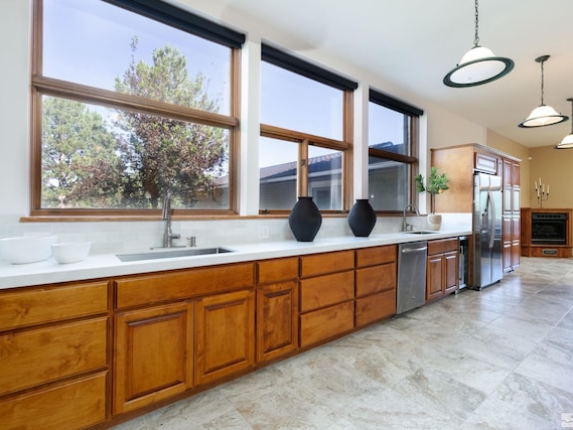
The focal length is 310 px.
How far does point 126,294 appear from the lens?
1653mm

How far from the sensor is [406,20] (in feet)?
9.51

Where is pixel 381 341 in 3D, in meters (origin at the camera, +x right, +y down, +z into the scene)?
(0.85, 1.13, 2.72)

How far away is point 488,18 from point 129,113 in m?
3.27

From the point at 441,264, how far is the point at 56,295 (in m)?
3.82

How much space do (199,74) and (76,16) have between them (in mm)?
897

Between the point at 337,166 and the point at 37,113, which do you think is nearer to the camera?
the point at 37,113

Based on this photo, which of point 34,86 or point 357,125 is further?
point 357,125

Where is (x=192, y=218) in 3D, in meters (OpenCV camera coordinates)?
(-0.74, 0.02, 2.51)

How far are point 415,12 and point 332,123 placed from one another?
1382 millimetres

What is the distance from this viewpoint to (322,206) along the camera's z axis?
143 inches

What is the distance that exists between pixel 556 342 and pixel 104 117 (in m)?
4.14

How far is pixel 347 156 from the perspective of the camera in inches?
152

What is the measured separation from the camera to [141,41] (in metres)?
2.51

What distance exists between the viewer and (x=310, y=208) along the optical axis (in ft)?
9.26

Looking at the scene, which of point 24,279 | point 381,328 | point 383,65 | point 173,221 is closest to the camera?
point 24,279

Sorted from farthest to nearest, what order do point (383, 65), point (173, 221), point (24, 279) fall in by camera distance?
point (383, 65) → point (173, 221) → point (24, 279)

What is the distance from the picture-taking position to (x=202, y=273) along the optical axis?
1.90m

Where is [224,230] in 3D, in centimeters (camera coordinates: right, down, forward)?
(-53, 13, 268)

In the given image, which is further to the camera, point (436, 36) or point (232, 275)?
point (436, 36)

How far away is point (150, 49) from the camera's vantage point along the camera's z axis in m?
2.55

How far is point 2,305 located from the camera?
54.1 inches

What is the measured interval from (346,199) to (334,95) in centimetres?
131
